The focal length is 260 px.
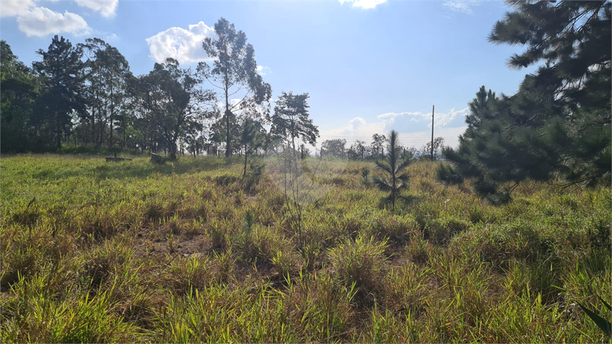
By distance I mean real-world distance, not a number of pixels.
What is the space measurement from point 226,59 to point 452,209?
833 inches

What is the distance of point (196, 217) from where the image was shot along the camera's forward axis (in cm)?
508

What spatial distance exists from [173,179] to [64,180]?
292 cm

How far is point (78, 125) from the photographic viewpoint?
4034cm

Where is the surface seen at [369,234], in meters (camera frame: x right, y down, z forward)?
(0.99, 0.97, 4.01)

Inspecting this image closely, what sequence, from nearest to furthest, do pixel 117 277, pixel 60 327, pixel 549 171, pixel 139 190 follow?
pixel 60 327 < pixel 117 277 < pixel 549 171 < pixel 139 190

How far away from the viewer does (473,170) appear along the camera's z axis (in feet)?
15.6

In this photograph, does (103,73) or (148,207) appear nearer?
(148,207)

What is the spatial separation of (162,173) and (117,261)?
375 inches

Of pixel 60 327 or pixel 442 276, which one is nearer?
pixel 60 327

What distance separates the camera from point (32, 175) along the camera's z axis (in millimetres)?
8484

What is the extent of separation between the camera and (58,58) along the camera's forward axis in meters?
27.8

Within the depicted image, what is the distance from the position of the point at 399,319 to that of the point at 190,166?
15011 millimetres

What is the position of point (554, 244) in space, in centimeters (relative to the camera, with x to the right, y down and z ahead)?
(288, 84, 297)

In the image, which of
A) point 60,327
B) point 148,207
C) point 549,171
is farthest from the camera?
point 148,207

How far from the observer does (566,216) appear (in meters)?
3.69

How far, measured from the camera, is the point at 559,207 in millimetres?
4266

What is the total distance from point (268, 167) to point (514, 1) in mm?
10633

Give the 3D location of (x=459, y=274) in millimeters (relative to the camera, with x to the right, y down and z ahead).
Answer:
(1566, 1045, 2619)

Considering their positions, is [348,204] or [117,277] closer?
[117,277]

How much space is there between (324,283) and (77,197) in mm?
5870

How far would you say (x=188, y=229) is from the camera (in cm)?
429

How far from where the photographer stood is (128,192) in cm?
639
